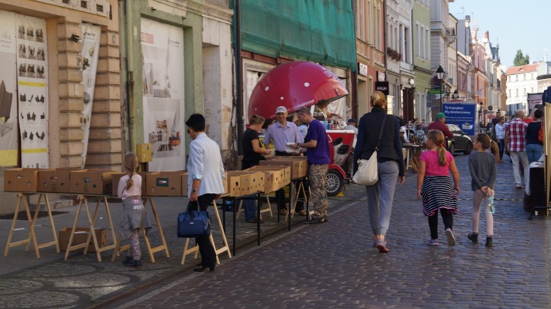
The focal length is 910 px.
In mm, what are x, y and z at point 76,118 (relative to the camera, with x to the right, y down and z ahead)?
(-3758, -678, 17156)

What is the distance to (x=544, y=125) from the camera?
1453 cm

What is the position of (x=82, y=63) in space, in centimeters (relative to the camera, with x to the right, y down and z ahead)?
(-369, -174, 1738)

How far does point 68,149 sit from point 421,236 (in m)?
7.52

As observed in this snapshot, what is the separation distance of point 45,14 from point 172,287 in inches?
350

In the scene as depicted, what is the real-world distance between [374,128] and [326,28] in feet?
79.5

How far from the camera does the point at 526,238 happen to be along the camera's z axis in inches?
479

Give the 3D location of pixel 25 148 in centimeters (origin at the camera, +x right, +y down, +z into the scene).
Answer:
(-447, -11, 1622)

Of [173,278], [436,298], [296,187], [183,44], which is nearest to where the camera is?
[436,298]

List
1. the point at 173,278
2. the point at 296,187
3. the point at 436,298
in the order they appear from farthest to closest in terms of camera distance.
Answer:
1. the point at 296,187
2. the point at 173,278
3. the point at 436,298

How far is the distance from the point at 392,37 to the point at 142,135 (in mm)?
34406

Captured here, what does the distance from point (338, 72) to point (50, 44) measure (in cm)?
2252

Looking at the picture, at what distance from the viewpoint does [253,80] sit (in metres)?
27.5

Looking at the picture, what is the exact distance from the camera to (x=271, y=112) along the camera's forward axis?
20.0 m

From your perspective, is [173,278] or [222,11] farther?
[222,11]

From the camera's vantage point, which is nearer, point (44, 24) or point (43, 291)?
point (43, 291)

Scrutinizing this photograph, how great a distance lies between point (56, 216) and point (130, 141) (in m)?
4.34

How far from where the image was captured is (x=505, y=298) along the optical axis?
7988mm

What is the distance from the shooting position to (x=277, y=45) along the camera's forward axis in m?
28.9

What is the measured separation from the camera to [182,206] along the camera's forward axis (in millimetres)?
17266

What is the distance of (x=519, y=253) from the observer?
35.2 feet

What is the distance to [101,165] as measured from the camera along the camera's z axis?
1809cm
